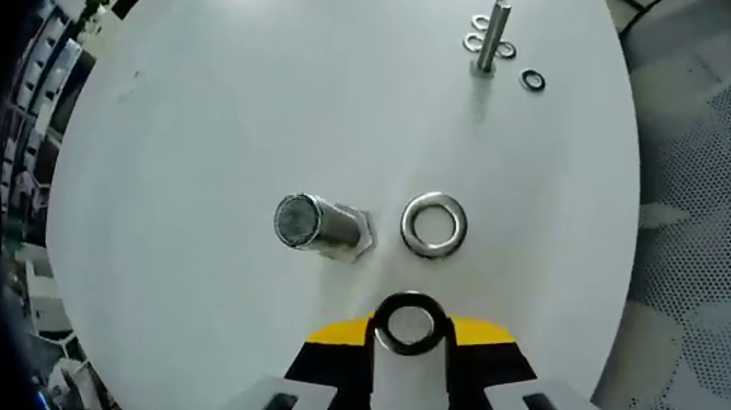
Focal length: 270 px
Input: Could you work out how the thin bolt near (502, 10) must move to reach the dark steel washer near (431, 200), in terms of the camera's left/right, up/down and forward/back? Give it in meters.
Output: Left: 0.036 metres / down: 0.098 metres / forward: 0.043 metres
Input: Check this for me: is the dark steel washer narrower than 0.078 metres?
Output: Yes
